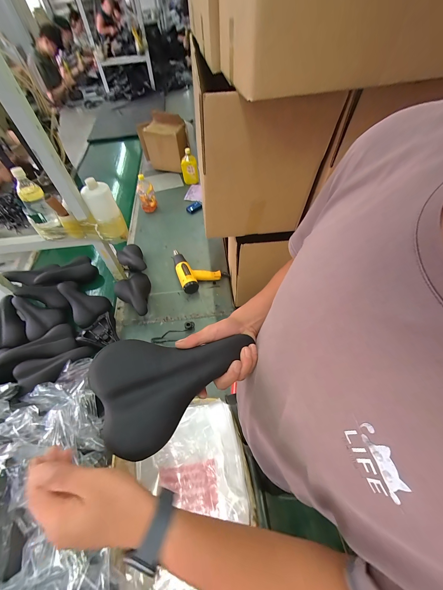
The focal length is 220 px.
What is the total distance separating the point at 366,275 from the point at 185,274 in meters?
0.858

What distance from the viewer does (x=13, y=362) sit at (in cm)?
76.7

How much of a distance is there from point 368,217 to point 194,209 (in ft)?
4.213

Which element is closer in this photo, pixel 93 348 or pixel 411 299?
pixel 411 299

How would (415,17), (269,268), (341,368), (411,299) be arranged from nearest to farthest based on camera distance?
(411,299) → (341,368) → (415,17) → (269,268)

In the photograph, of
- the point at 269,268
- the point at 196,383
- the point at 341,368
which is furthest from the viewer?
the point at 269,268

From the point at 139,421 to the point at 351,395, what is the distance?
0.822 ft

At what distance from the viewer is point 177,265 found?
104.9 centimetres

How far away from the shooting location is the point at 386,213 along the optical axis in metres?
0.201

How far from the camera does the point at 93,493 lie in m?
0.212

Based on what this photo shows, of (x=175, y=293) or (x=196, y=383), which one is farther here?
(x=175, y=293)

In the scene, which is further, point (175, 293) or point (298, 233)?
point (175, 293)

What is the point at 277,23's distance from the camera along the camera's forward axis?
0.333m

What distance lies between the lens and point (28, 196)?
0.715 metres

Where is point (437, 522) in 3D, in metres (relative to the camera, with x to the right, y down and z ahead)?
(0.130, 0.140, 0.133)

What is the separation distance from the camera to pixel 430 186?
176 millimetres

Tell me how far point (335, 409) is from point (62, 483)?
0.288 meters

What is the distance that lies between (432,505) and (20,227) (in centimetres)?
204.8

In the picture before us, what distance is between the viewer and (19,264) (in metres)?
1.188

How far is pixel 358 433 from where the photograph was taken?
0.176 meters

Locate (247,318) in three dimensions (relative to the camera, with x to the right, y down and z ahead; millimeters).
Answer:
(47, 50, 434)

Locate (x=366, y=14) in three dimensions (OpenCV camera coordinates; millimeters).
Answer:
(201, -392, 352)

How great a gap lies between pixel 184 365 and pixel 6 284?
118.7 centimetres
